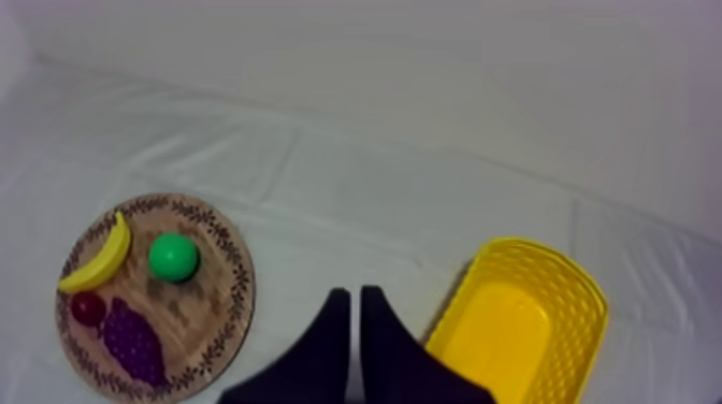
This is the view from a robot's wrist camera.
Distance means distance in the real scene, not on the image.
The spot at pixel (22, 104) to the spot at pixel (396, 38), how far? ~80.4 cm
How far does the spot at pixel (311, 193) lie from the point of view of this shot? ~58.4 cm
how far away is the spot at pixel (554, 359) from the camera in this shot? ~46.0 cm
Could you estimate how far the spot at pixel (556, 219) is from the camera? ~58.8 cm
